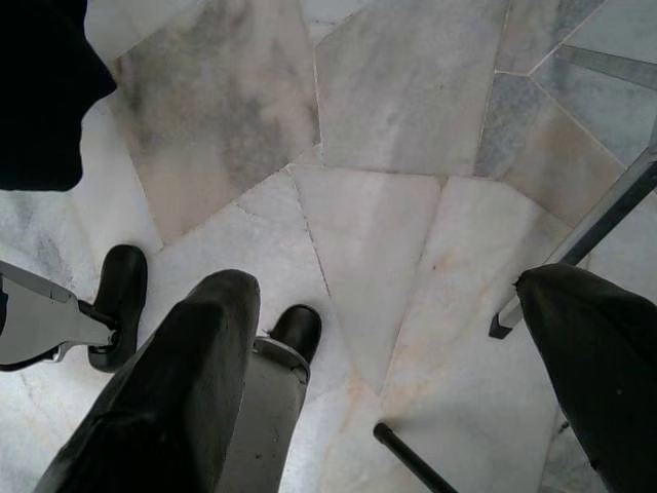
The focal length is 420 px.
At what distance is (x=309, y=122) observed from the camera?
2.136 feet

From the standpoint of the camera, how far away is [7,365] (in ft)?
1.330

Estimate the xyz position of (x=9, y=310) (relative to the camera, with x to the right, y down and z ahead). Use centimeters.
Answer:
(-29.9, 6.6, 38.6)

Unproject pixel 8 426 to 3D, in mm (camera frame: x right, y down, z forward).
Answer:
(-500, 292, 646)

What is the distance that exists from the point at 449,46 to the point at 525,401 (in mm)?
556

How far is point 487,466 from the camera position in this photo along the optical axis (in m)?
0.612

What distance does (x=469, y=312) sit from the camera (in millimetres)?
625

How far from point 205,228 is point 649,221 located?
676mm

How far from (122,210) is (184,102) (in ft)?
0.649

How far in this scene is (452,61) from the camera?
65.0 cm

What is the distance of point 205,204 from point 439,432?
1.636 ft

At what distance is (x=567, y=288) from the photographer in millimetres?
83

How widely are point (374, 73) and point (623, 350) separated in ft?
2.138

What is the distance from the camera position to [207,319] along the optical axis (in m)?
0.072

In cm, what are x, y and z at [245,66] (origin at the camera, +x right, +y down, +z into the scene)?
(-13.3, -27.8, 66.2)

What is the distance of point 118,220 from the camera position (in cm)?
65.4

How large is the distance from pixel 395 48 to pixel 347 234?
305 mm

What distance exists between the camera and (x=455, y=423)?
0.617 meters
